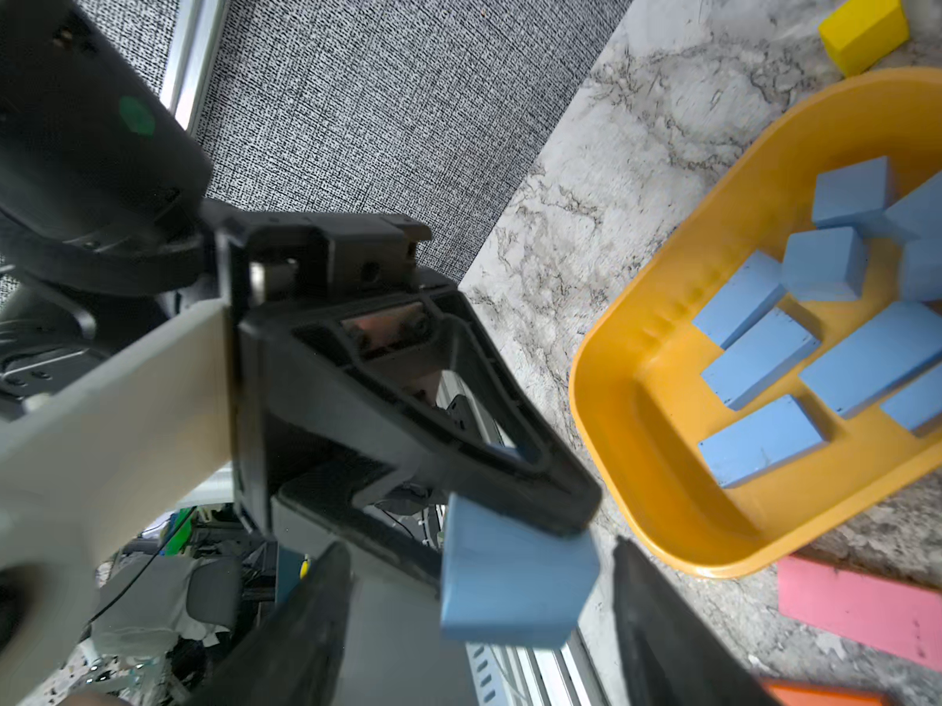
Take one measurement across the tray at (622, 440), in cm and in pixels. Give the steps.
Physical size ≈ 17.9 cm
Edges: (750, 147), (937, 467)
Apparent size = √((937 - 750)² + (467 - 147)²) = 371 px
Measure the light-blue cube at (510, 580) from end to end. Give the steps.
Physical size ≈ 3.3 cm
Edges: (441, 563), (586, 599)
Apparent size = √((586 - 441)² + (599 - 563)²) = 149 px
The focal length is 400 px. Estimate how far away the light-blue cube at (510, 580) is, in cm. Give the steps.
Distance = focal length × physical size / apparent size = 400 × 3.3 / 149 = 8.9 cm
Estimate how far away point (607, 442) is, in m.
0.282
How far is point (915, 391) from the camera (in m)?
0.192
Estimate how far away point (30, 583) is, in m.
0.069
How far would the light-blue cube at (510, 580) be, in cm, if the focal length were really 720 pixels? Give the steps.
Distance = focal length × physical size / apparent size = 720 × 3.3 / 149 = 15.9 cm
